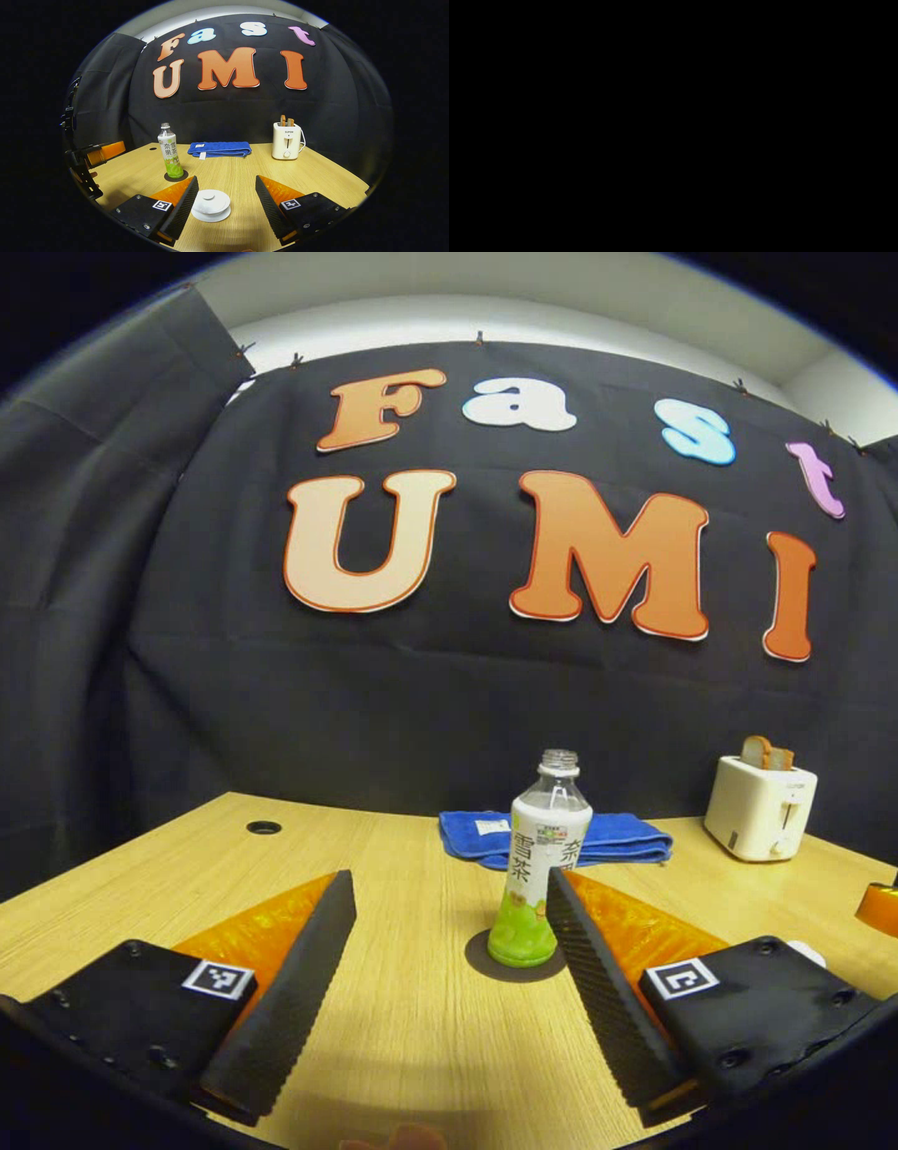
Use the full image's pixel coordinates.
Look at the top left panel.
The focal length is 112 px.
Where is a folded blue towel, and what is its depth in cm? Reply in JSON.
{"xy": [219, 148], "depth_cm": 59.2}
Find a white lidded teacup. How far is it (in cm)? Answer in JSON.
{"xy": [210, 204], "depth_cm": 17.0}
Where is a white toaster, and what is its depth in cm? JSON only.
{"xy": [287, 141], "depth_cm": 42.5}
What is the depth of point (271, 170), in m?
0.374
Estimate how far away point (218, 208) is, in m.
0.158
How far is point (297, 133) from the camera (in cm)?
40.3
